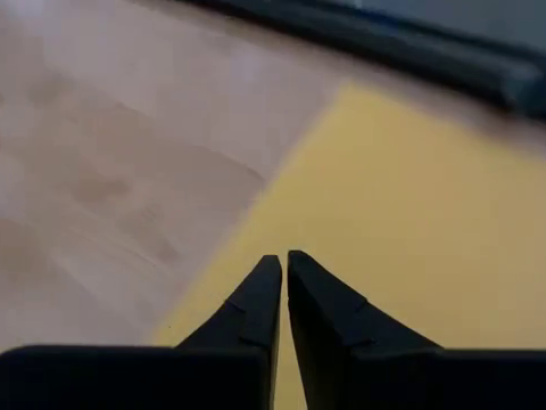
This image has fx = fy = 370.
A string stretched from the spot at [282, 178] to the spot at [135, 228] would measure 11 cm.
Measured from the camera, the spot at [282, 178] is 26 cm away.
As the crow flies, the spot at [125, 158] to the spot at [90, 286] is 10 cm.
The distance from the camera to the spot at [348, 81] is 29 cm.
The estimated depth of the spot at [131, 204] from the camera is 26 cm.
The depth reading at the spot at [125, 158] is 28 cm.
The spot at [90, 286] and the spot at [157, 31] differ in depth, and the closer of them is the spot at [90, 286].
